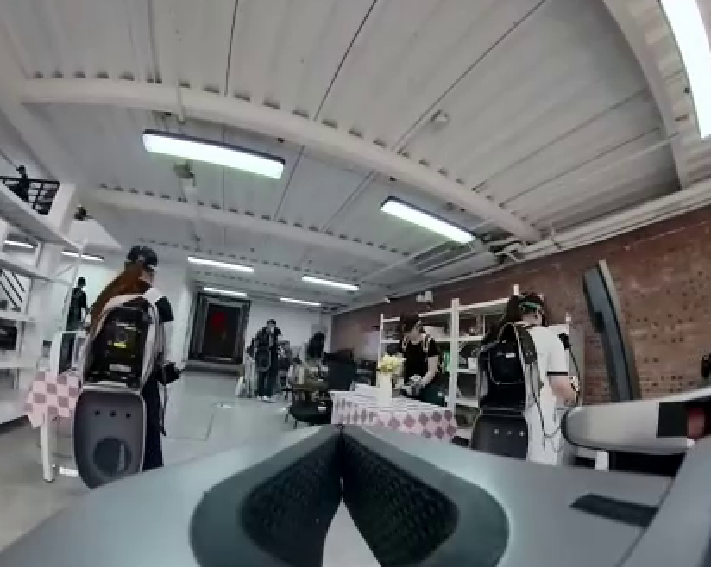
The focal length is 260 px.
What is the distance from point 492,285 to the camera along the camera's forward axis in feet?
12.321

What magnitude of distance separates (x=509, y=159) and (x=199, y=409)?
486.3cm

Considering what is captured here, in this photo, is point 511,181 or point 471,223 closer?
point 511,181

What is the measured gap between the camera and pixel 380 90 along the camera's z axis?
5.424 feet

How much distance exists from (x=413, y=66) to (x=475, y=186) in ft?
4.947

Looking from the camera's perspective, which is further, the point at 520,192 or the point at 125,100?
the point at 520,192

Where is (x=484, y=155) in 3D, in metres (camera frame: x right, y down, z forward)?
(1.176, -1.170, 2.163)

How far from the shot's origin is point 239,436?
8.178 ft

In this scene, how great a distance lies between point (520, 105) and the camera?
158.4 centimetres

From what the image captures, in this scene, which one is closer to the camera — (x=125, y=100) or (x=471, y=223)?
(x=125, y=100)

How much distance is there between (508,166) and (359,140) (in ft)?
4.667

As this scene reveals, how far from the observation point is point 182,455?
5.667 ft

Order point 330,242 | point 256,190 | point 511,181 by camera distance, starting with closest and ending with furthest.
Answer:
point 511,181 < point 256,190 < point 330,242

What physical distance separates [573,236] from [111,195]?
5.869 meters

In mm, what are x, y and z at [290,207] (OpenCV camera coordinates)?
(-843, -1012, 3321)

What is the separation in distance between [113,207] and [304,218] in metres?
3.116

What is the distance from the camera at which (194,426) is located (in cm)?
248.9

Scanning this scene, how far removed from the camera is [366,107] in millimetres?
1813

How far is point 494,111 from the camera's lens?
168.4cm

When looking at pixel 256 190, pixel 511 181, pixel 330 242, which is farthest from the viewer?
pixel 330 242

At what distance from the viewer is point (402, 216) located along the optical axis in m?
2.583

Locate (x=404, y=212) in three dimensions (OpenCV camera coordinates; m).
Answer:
(0.485, -0.697, 2.521)

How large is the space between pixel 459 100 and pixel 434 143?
18.98 inches
